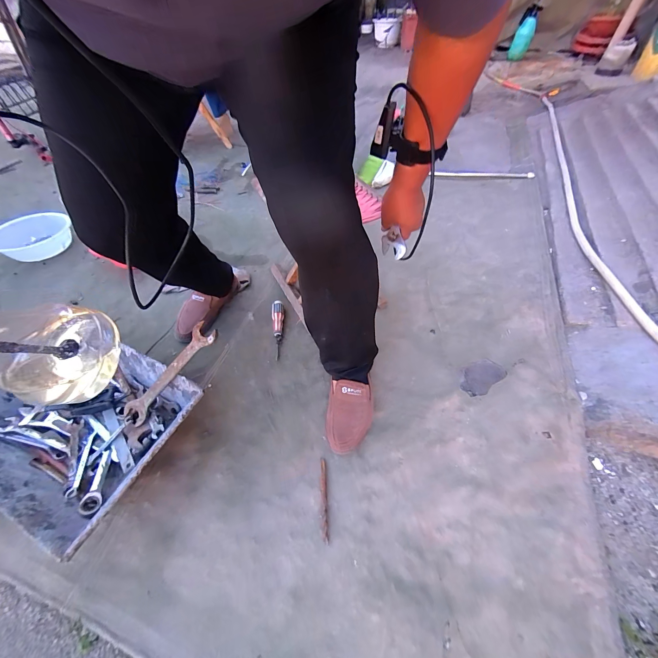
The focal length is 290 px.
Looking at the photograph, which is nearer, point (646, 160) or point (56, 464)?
point (56, 464)

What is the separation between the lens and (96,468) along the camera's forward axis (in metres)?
0.565

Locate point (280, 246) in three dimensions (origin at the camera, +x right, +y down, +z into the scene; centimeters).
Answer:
(-18.7, -31.7, 110.3)

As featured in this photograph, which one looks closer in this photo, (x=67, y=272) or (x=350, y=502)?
(x=350, y=502)

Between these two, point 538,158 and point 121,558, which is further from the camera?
point 538,158

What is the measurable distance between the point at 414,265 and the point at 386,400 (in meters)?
0.493

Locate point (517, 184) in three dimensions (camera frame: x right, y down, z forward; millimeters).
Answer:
(867, -663, 1321)

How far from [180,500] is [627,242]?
1.384m

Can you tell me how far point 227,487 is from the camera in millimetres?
567

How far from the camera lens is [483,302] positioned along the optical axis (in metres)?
0.866

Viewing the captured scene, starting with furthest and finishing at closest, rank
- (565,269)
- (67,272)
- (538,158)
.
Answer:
1. (538,158)
2. (67,272)
3. (565,269)

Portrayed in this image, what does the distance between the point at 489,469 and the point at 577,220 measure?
3.221 feet

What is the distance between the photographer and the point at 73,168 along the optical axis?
406 mm

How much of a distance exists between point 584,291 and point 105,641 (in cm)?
129.7

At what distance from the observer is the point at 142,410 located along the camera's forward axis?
0.610m

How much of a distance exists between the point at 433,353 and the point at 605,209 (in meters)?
0.905

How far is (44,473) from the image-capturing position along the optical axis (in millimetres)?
561

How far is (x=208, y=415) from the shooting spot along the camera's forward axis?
655 mm

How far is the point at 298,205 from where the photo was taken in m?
0.394

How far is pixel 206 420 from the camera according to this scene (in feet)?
2.128

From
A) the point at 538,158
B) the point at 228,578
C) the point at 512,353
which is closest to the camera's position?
the point at 228,578

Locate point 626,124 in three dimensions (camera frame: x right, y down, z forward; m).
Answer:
(1.373, -0.941, 1.326)

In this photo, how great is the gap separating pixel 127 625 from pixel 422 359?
0.739 m
